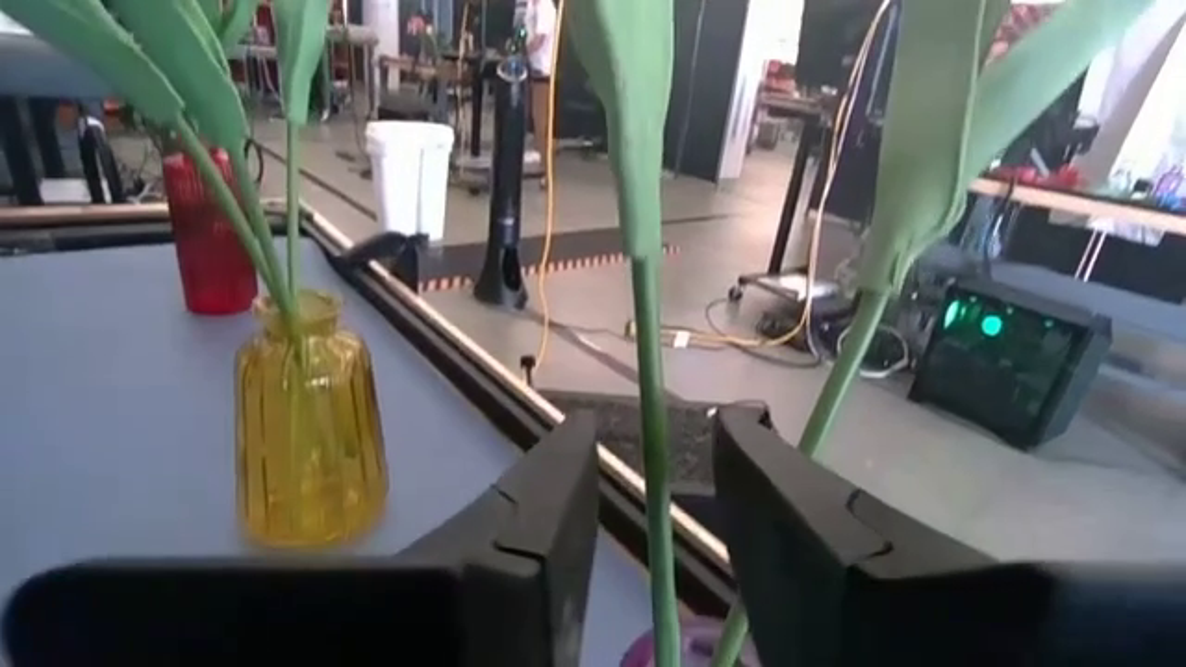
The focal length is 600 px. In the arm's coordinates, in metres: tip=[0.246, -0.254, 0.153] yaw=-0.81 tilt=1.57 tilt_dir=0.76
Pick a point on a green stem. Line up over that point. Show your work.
Green stem: at (649, 334)
Spot straight below the gripper: (659, 439)
Offset right in the picture ≈ -0.004 m
Offset up in the picture ≈ 0.004 m
Picture right, in the arm's axes = (cos(yaw), sin(yaw)) = (cos(-0.81), sin(-0.81)) = (0.689, -0.724)
Picture up, in the arm's axes = (-sin(yaw), cos(yaw)) = (0.724, 0.689)
Move = offset right × picture right + offset up × picture up = -0.004 × (0.689, -0.724) + 0.004 × (0.724, 0.689) = (0.000, 0.006) m
Target = tip + move = (0.246, -0.254) + (0.000, 0.006) = (0.246, -0.248) m
Length of the move = √(0.000² + 0.006²) = 0.006 m
Already lined up (within 0.02 m)? 0.006 < 0.02, so yes
